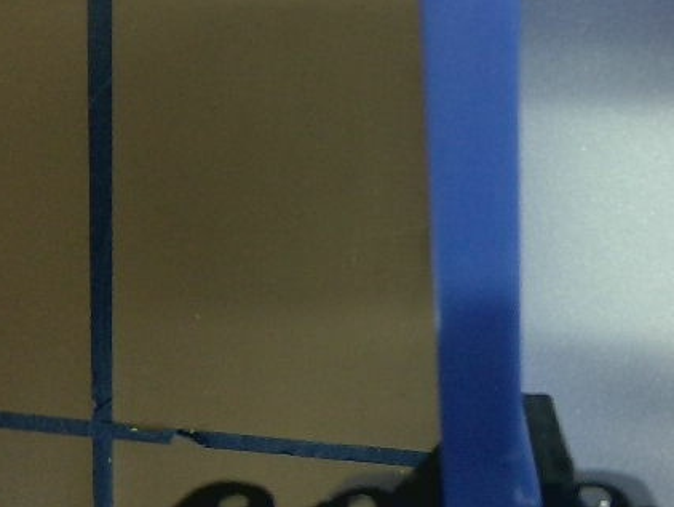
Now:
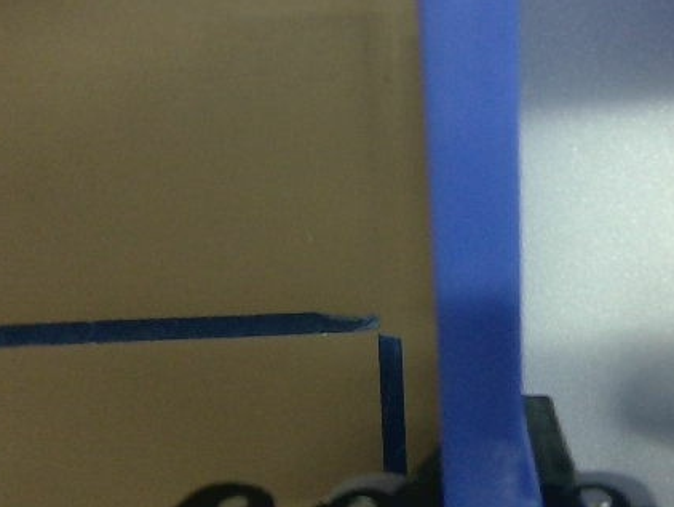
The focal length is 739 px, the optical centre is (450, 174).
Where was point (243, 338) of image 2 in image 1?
out of view
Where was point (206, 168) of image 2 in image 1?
out of view
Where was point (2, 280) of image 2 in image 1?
out of view
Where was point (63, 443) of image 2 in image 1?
out of view
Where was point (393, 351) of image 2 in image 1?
out of view
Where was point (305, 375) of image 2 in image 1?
out of view
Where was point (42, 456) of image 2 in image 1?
out of view
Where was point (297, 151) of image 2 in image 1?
out of view
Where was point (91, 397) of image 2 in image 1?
out of view
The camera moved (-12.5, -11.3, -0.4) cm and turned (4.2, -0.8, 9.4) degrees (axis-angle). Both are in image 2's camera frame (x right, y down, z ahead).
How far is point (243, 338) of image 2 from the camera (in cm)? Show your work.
In image 1: out of view, so can't triangulate
Depth by eye: about 30.8 cm
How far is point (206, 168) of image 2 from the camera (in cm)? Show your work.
In image 1: out of view, so can't triangulate
Depth by eye: about 28.9 cm
